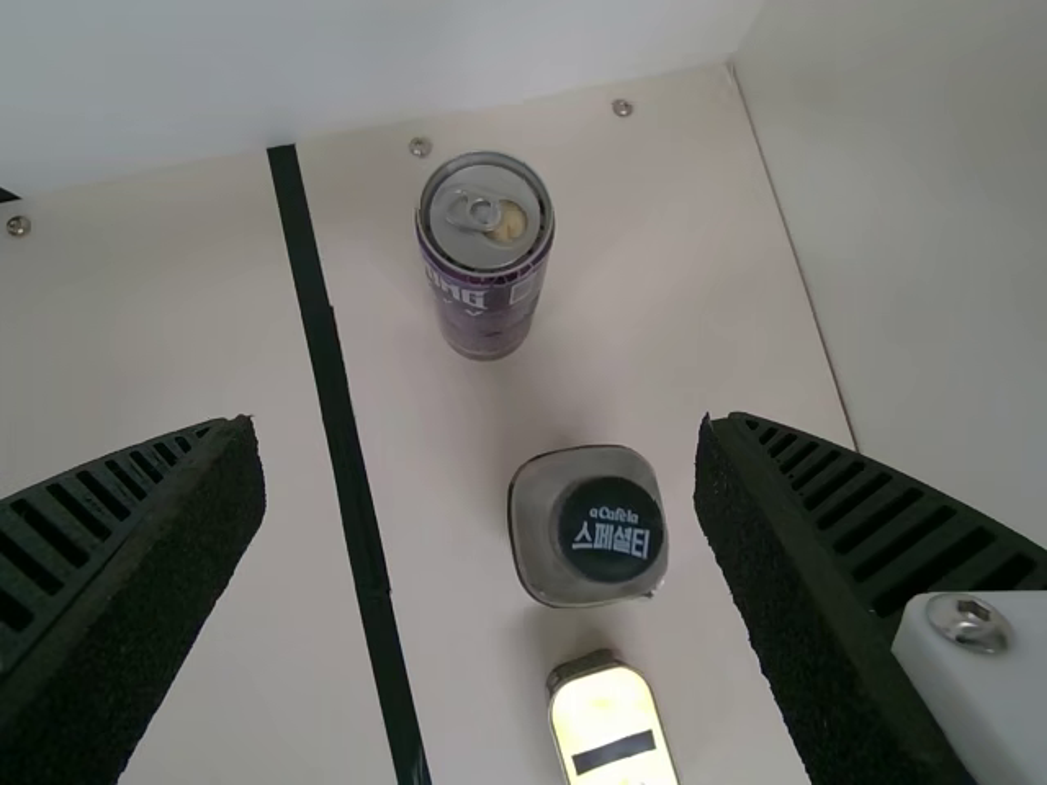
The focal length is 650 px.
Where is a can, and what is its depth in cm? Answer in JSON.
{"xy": [485, 224], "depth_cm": 25.6}
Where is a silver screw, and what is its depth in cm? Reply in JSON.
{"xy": [961, 617], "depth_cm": 6.1}
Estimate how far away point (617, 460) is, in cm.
24.7
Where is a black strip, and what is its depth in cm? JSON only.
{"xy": [318, 314], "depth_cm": 40.1}
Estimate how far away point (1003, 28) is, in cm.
25.2
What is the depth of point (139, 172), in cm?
40.8
